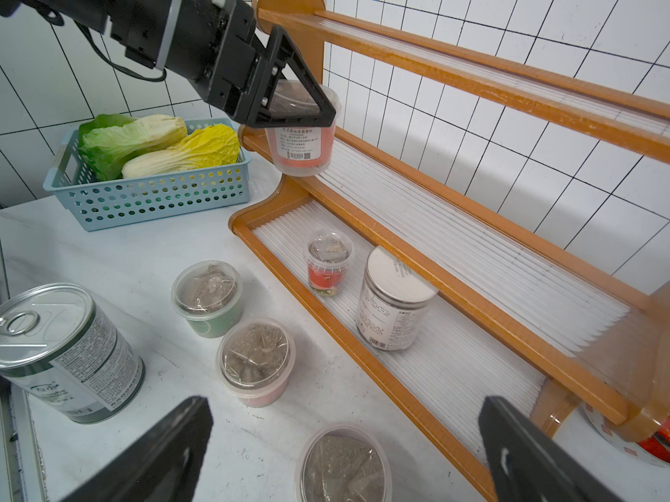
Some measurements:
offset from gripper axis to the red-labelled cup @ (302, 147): left by 0.047 m, up by 0.048 m
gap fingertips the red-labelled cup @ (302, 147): 0.250 m
